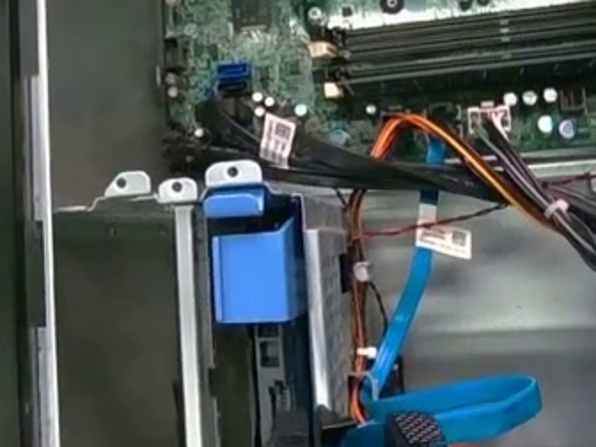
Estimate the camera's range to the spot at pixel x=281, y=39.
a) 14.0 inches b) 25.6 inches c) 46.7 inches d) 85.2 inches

a

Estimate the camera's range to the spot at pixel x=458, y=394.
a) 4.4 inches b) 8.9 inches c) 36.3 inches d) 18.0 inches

b

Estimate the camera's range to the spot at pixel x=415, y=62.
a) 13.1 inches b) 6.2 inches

a

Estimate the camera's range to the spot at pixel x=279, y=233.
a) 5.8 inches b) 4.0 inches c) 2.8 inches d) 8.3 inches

d

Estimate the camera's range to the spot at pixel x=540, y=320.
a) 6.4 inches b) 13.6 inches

b

